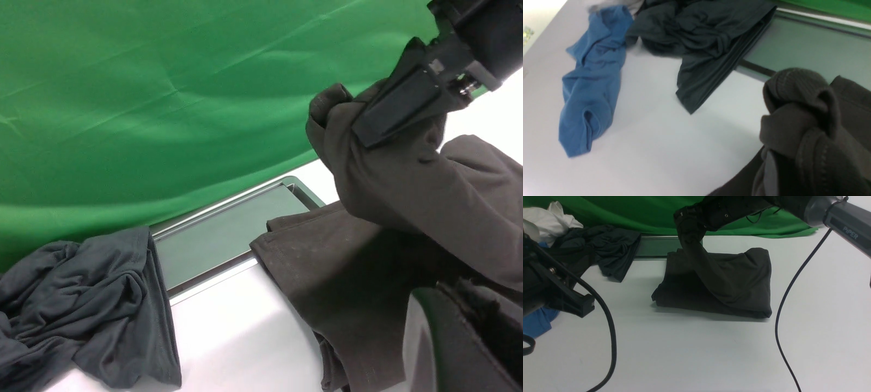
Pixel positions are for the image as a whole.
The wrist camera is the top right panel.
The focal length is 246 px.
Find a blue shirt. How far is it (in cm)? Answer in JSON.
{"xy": [591, 81], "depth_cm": 46.7}
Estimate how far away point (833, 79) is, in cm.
29.2
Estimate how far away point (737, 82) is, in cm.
36.5
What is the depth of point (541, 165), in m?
0.49
